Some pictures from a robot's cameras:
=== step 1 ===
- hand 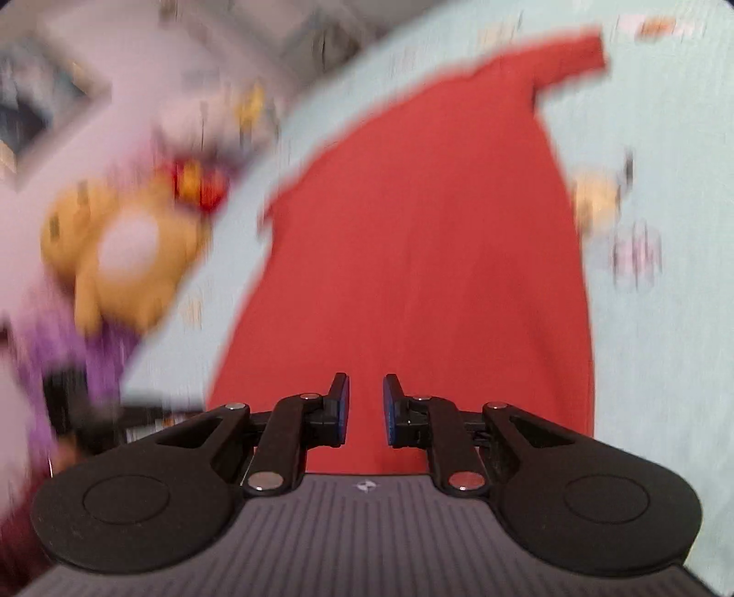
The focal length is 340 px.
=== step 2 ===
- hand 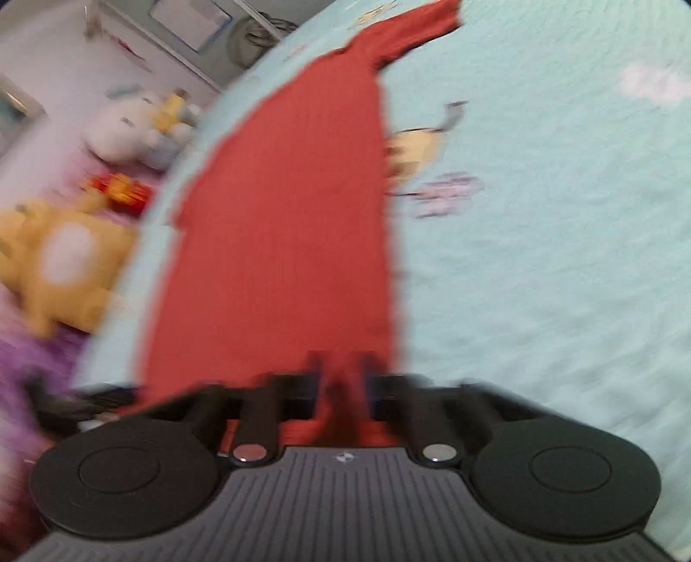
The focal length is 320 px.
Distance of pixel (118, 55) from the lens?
1.522 meters
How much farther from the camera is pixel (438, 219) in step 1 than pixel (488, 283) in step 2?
0.158 meters
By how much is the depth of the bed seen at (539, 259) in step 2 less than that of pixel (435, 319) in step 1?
0.114 meters
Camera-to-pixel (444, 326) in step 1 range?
0.231 meters
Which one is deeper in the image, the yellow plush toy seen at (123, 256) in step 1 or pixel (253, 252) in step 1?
the yellow plush toy seen at (123, 256) in step 1
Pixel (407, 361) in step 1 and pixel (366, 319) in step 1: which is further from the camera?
pixel (366, 319) in step 1
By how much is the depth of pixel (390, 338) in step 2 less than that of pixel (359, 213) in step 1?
0.264 meters
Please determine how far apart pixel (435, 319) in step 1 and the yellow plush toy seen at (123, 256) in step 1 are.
0.980 meters
